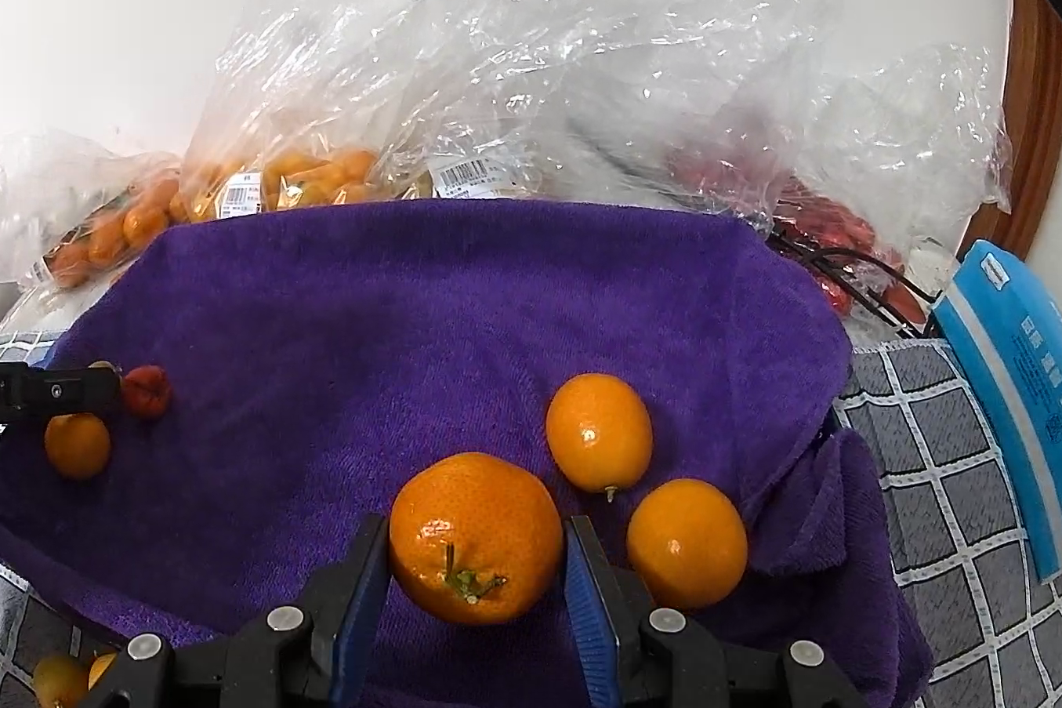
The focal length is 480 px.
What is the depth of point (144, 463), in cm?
16.5
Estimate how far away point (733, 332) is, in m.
0.172
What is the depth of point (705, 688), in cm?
5.7
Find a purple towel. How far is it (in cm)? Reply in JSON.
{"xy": [389, 343], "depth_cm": 19.8}
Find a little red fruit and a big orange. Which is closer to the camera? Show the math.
Little red fruit: pixel (148, 392), depth ≈ 17.3 cm
Big orange: pixel (476, 539), depth ≈ 9.9 cm
Comparison: 9.9 < 17.3
Answer: big orange
